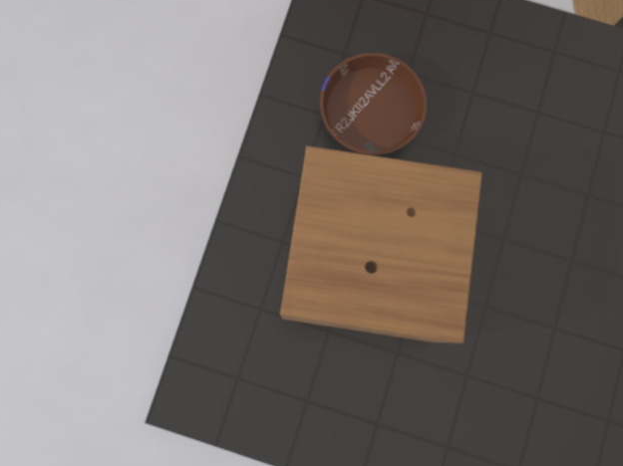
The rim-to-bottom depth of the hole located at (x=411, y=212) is 3 millimetres.
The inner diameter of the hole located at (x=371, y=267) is 6 millimetres.
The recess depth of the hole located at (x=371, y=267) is 11 millimetres.
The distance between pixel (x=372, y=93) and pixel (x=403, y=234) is 117 millimetres.
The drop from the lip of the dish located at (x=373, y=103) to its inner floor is 11 millimetres.
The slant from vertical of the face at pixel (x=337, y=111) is 90 degrees.
